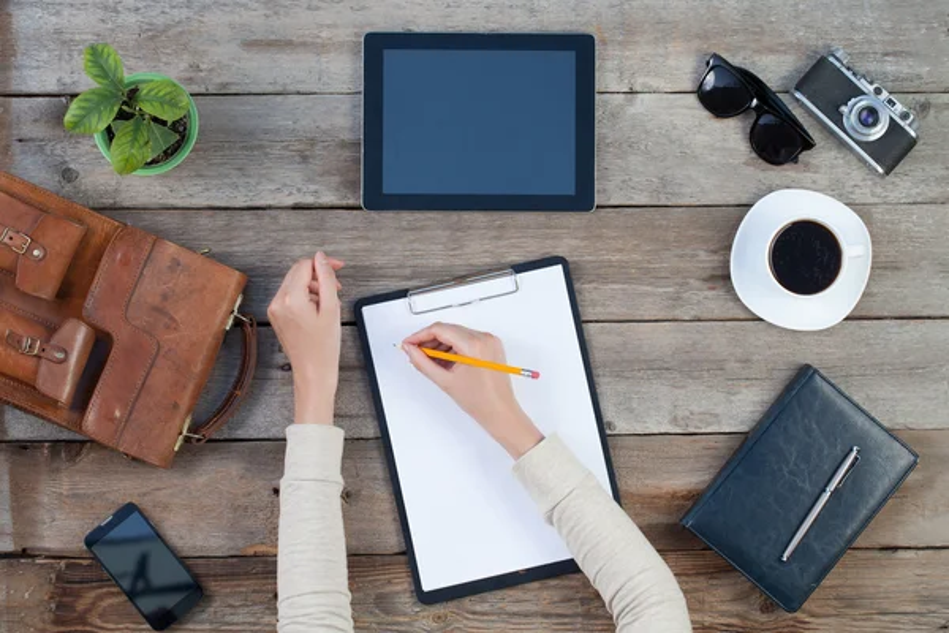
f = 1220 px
The photo places the dark leather notebook located at column 796, row 486 at a depth of 1.2 m.
The photo places the clipboard located at column 470, row 434 at a depth of 1.2 m.
The photo places the tablet located at column 478, row 122 at a depth of 1.2 m.
The photo places the yellow pencil located at column 480, row 363 at a depth of 1.2 m.
The photo places the vintage camera located at column 858, row 111 at a depth of 1.3 m.
The photo places pixel column 266, row 222 at a depth of 1.3 m.
Going straight from the clipboard located at column 470, row 434 to the tablet located at column 478, row 122 covers 0.3 m.
